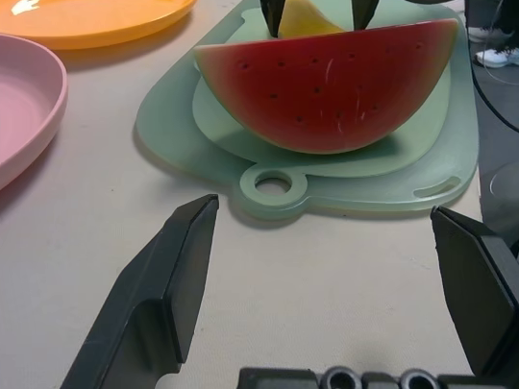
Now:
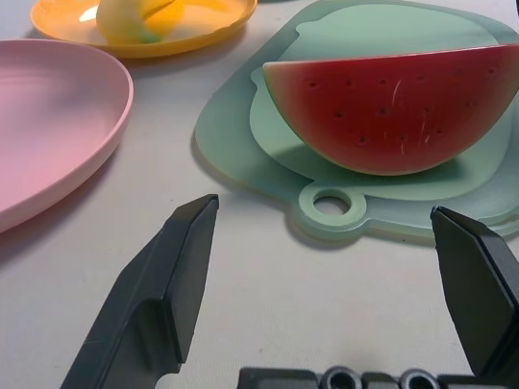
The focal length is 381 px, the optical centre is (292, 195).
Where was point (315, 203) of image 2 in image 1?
[257, 184]
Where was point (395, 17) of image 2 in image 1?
[341, 1]
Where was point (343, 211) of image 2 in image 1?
[285, 191]
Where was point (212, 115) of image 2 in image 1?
[155, 104]
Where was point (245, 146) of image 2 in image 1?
[188, 133]
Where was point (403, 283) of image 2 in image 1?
[343, 256]
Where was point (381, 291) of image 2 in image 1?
[321, 265]
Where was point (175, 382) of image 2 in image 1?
hidden
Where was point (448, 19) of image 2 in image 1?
[392, 2]
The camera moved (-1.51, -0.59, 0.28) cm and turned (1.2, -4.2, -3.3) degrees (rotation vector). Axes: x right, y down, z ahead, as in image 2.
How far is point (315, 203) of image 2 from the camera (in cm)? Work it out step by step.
In image 1: (257, 184)
Lens distortion: small
With the camera's turn undone = (257, 184) rotated by (-1.2, 4.2, 3.3) degrees = (285, 191)
Disparity in x = 285 − 315 = -30 px
Pixels from centre = 285 − 292 = -7 px
Depth = (focal length × move right − pixels from centre × move ahead) ÷ disparity = (381 × (-1.51) − (-7) × 0.28) ÷ (-30) = (-575.31 − (-1.96)) ÷ (-30) = -573.35 ÷ (-30) = 19.1 cm
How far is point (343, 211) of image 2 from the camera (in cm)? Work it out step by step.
In image 1: (285, 191)
Lens distortion: small
With the camera's turn undone = (285, 191) rotated by (-1.2, 4.2, 3.3) degrees = (313, 199)
Disparity in x = 313 − 343 = -30 px
Pixels from centre = 313 − 292 = 21 px
Depth = (focal length × move right − pixels from centre × move ahead) ÷ disparity = (381 × (-1.51) − 21 × 0.28) ÷ (-30) = (-575.31 − 5.88) ÷ (-30) = -581.19 ÷ (-30) = 19.4 cm
